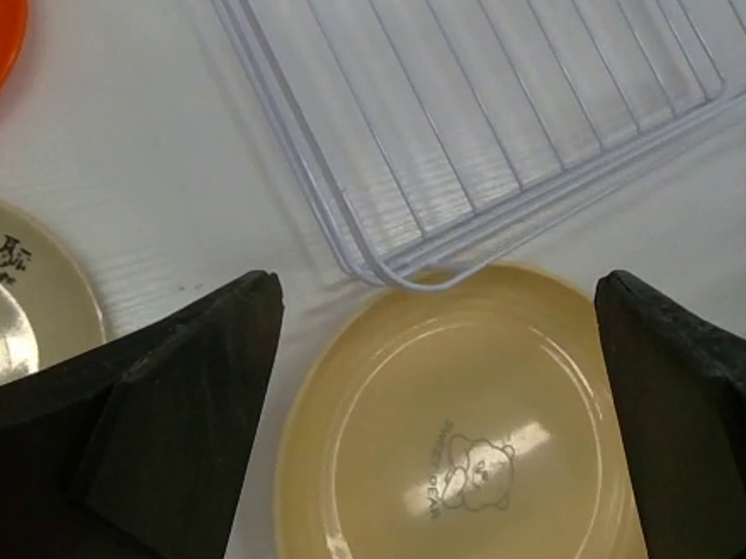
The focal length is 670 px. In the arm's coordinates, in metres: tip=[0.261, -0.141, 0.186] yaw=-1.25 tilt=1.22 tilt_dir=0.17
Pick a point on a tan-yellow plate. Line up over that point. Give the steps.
Tan-yellow plate: pixel (451, 471)
Where the gripper would land: (308, 345)
Offset right in the image ≈ 0.072 m
Offset up in the image ≈ -0.058 m
Image right, in the arm's axes = (cos(yaw), sin(yaw)) = (cos(-1.25), sin(-1.25)) = (0.315, -0.949)
Image up, in the arm's axes = (-sin(yaw), cos(yaw)) = (0.949, 0.315)
Move = offset right × image right + offset up × image up = 0.072 × (0.315, -0.949) + (-0.058) × (0.949, 0.315) = (-0.032, -0.087) m
Target = tip + move = (0.261, -0.141) + (-0.032, -0.087) = (0.229, -0.228) m
Distance to move = √((-0.032)² + (-0.087)²) = 0.093 m
Lined up before the move (within 0.02 m)? 0.093 ≥ 0.02, so no
